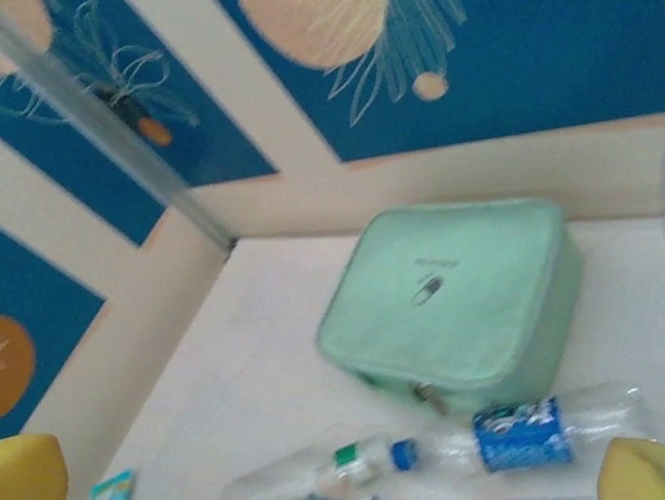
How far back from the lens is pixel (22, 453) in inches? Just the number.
3.2
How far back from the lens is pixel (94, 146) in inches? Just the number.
36.2
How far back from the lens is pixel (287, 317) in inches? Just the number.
32.8
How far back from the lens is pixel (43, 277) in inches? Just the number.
33.5
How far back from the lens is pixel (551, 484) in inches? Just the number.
19.0
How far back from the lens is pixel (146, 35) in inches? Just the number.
27.8
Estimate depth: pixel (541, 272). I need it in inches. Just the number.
20.7
